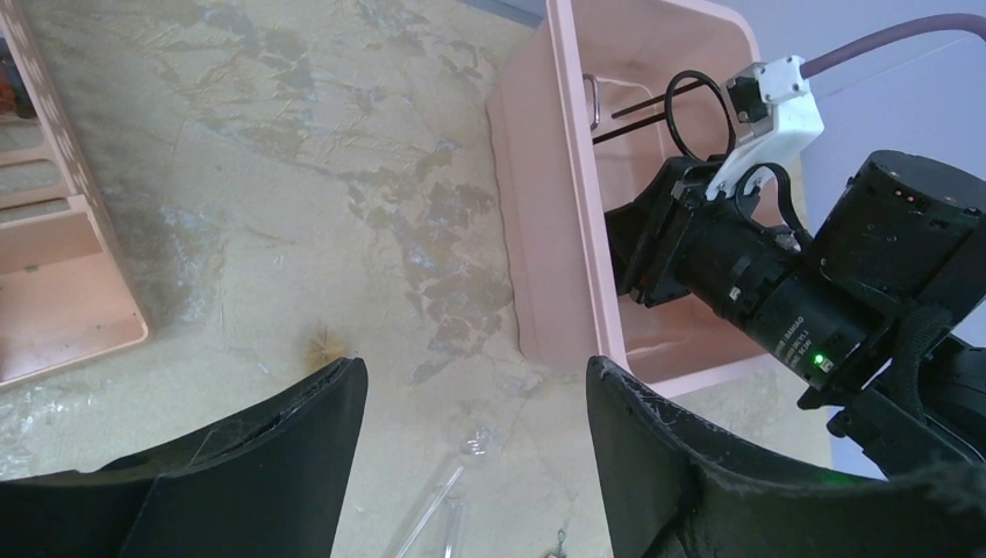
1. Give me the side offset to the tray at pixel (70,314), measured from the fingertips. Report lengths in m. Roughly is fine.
Left 0.24 metres
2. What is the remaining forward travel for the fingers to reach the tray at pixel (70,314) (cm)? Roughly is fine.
10 centimetres
